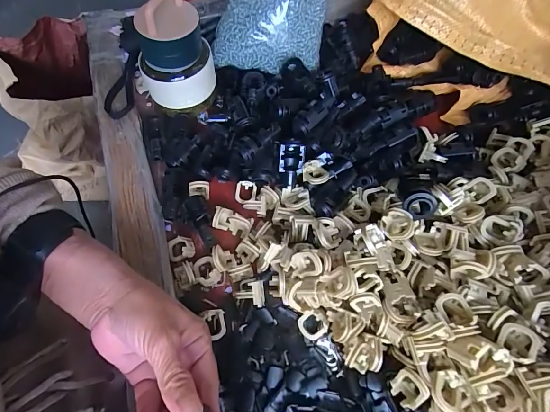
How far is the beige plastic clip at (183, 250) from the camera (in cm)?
31.5
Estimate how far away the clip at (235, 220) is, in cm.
32.6
